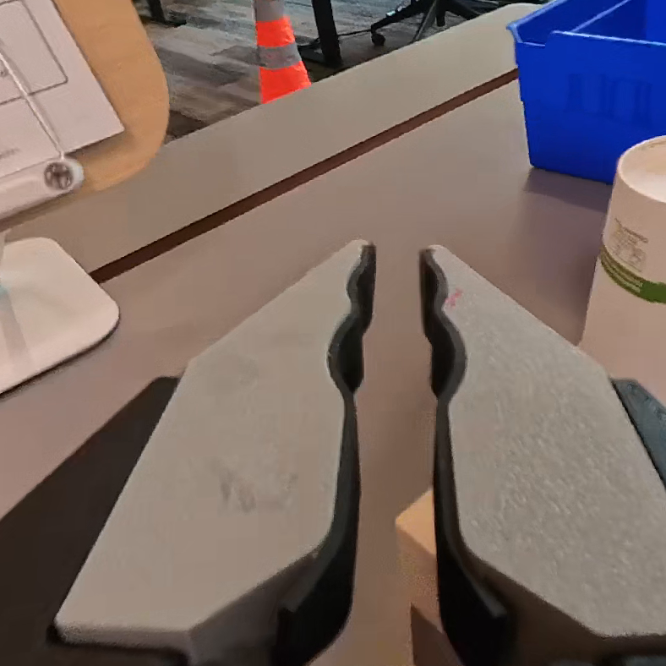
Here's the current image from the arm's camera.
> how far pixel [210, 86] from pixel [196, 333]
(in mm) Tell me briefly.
Somewhere around 3082 mm.
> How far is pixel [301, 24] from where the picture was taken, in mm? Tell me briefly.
That's 3846 mm.
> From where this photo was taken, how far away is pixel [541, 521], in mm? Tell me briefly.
Its depth is about 74 mm.
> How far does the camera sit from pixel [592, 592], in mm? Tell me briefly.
Close to 66 mm.
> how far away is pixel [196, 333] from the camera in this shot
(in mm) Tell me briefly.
Estimated at 402 mm.
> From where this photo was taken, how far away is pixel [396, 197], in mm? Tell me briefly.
489 mm from the camera.
